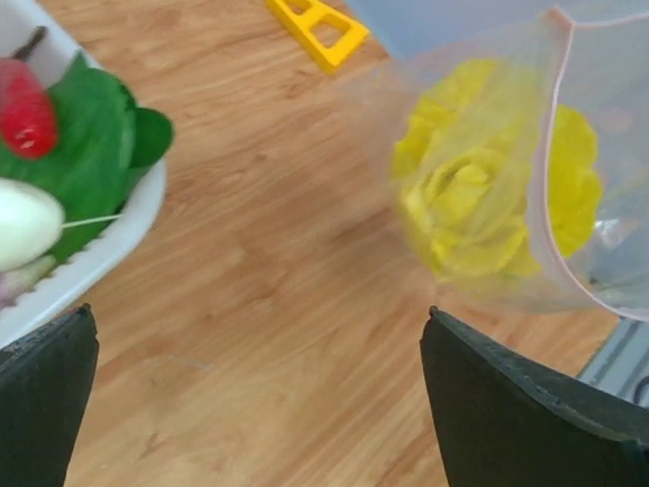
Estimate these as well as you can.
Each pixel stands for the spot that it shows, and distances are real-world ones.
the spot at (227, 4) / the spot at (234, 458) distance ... 50.0 cm
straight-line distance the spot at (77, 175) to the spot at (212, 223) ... 21.3 cm
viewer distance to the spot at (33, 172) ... 30.2 cm
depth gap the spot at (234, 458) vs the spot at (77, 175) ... 12.4 cm
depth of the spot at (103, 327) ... 42.4 cm
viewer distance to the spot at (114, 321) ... 42.9 cm
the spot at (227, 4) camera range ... 65.2 cm
